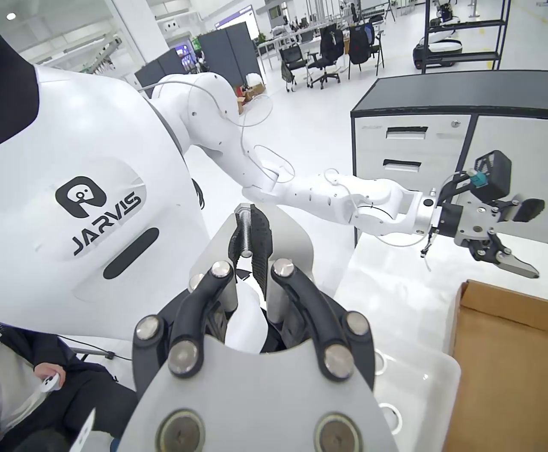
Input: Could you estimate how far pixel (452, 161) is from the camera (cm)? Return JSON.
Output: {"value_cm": 62.0}
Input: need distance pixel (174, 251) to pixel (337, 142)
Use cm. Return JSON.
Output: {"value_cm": 218.1}
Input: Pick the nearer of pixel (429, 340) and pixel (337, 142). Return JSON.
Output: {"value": "pixel (429, 340)"}
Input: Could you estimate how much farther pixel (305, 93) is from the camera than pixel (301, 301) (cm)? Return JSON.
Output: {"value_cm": 315.0}
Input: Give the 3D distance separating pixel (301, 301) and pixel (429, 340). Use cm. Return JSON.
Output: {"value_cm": 50.3}
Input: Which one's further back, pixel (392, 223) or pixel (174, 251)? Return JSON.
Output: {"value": "pixel (392, 223)"}
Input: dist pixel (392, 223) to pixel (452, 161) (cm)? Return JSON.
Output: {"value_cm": 50.6}
